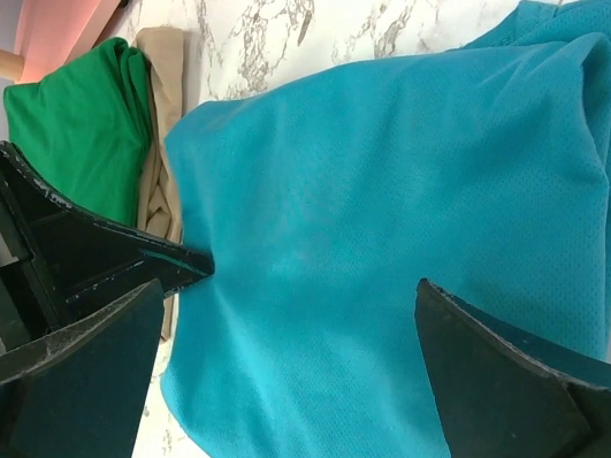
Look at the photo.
1. What is the distance between the camera and the beige cloth at (160,43) in cm? Leave out the unit.
31.9
2. The beige cloth at (160,43), left of the hand or right of it?
left
3. pointing line of jaws within 4 centimeters of the teal cloth at (464,169)
Write 1 for yes and 0 for no.
0
